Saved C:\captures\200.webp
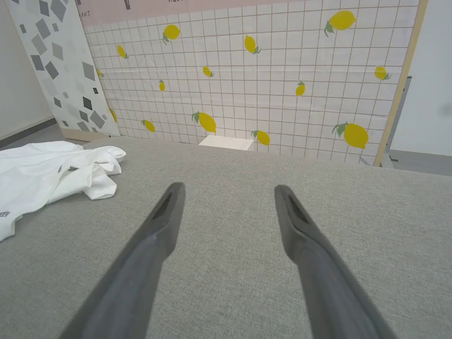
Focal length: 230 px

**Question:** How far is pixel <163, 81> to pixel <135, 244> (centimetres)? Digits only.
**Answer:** 105.8

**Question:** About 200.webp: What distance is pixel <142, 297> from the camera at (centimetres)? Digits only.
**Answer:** 6.4

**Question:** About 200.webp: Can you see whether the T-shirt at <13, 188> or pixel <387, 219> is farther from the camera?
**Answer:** T-shirt at <13, 188>

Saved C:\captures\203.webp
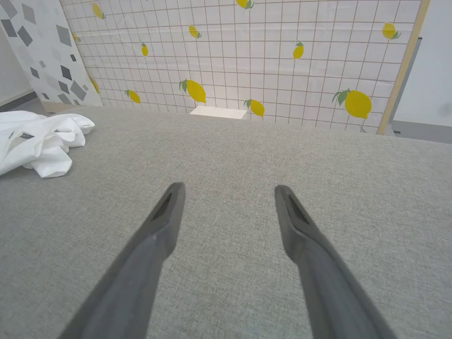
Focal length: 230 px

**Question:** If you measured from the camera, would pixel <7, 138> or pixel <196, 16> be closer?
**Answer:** pixel <7, 138>

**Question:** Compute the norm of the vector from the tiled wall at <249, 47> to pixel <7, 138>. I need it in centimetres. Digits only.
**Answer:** 70.5

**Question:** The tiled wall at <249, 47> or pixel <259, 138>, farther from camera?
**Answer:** tiled wall at <249, 47>

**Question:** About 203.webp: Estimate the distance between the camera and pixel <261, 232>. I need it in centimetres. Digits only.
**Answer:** 19.4

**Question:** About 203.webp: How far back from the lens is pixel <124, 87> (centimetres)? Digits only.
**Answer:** 108.1

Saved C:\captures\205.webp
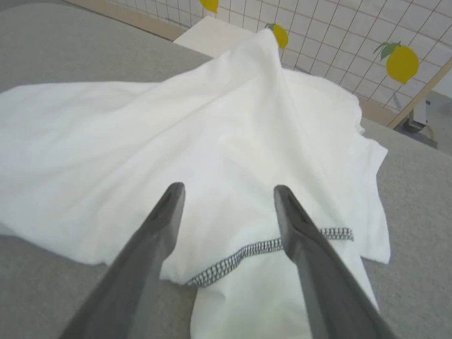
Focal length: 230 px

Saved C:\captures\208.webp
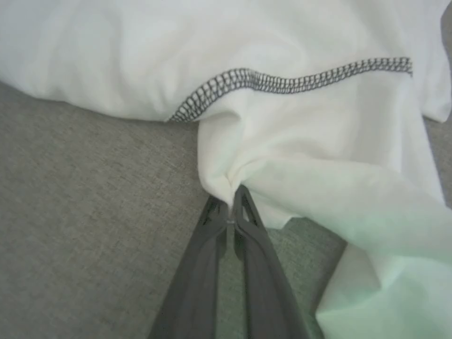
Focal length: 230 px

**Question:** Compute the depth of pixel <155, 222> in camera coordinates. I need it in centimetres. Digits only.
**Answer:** 9.8

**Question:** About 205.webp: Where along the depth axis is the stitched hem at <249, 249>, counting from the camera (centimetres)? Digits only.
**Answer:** 14.8

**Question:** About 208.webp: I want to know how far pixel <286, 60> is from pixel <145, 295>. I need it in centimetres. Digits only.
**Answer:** 12.4

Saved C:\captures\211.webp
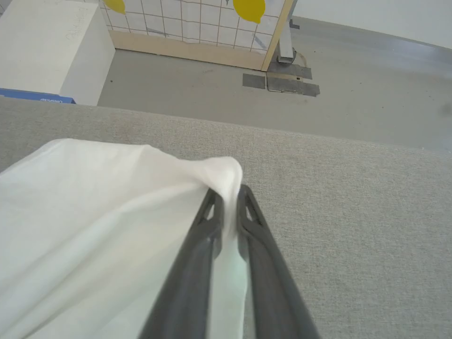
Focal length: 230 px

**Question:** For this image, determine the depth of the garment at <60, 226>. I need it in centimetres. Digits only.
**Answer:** 17.3

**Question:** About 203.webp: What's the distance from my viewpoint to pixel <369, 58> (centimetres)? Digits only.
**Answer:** 66.3

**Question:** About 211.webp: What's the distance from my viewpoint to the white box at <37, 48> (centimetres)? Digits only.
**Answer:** 51.0

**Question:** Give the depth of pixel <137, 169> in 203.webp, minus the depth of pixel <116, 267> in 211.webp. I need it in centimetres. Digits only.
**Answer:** 11.0

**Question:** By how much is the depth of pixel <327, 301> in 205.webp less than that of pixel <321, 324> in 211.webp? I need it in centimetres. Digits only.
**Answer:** 11.7

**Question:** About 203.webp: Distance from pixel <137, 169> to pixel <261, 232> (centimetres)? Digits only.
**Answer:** 16.5

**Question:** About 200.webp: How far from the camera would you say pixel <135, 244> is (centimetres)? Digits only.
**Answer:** 7.4

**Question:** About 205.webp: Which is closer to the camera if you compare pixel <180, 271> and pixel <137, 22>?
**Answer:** pixel <180, 271>

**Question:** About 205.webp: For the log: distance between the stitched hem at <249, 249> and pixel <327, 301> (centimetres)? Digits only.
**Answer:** 8.8

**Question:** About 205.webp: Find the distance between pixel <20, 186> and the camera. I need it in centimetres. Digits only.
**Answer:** 14.1

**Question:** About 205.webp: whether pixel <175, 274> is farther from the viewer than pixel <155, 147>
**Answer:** No

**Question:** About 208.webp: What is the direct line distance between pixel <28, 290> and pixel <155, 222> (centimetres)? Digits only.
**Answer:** 5.4

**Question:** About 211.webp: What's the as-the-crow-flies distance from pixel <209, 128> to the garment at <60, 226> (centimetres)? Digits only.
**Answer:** 15.8

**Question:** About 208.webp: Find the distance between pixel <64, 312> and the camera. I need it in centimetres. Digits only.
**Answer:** 8.6

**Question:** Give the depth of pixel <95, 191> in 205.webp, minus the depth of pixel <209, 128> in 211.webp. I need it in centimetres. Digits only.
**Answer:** -10.0

